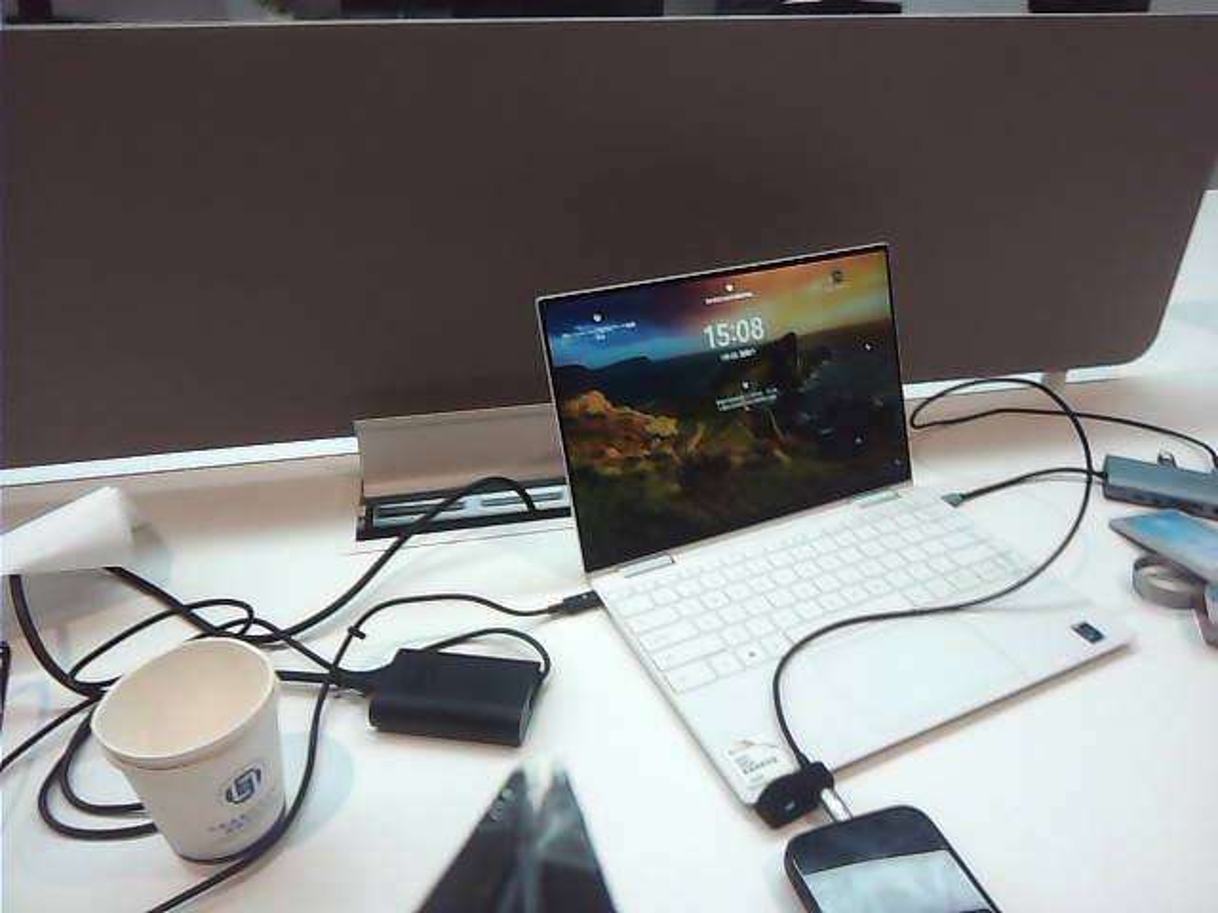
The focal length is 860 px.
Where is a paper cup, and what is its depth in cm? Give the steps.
Position in the image: (187, 723)
Edge pixels: (152, 660), (272, 825)
Size in the image = sqrt((272 - 152)^2 + (825 - 660)^2) = 204 px
Real size ≈ 9.8 cm
Depth = focal length * real size / size in the image = 860 * 9.8 / 204 = 41.3 cm
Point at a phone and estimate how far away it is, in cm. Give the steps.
Position in the image: (885, 860)
Edge pixels: (785, 859), (962, 859)
Size in the image = 962 - 785 = 177 px
Real size ≈ 8.6 cm
Depth = focal length * real size / size in the image = 860 * 8.6 / 177 = 41.8 cm
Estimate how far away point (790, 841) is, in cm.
41.7
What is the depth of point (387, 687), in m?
0.499
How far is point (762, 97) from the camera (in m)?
0.673
